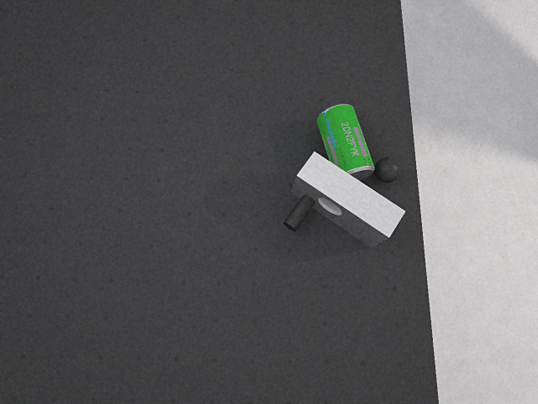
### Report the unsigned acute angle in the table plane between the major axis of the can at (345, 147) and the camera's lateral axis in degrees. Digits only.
76

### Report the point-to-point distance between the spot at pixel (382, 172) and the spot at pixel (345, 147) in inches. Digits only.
3.1

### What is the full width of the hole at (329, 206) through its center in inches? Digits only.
1.7

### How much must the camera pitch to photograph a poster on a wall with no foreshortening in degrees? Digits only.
73

